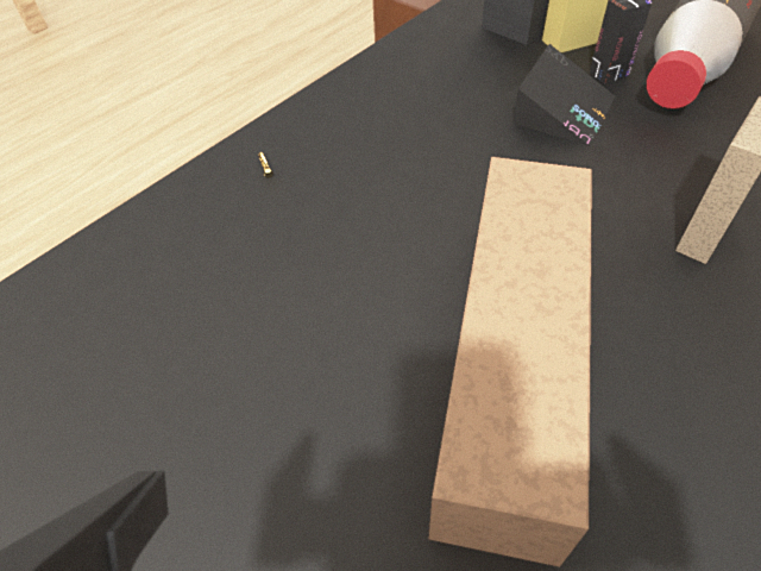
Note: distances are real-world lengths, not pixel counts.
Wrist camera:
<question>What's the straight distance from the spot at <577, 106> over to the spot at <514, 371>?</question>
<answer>22.2 centimetres</answer>
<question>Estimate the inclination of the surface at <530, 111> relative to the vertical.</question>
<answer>0°</answer>
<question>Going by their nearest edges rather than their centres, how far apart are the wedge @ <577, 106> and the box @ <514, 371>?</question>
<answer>7.7 centimetres</answer>
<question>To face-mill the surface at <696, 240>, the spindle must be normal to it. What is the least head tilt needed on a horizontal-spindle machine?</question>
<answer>0°</answer>
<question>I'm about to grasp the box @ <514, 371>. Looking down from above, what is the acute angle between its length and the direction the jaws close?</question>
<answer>79°</answer>
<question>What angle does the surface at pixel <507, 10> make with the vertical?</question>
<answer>0°</answer>
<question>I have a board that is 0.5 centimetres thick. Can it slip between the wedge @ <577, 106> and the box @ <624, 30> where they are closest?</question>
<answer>Yes</answer>
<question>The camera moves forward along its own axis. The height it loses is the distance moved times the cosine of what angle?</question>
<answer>39°</answer>
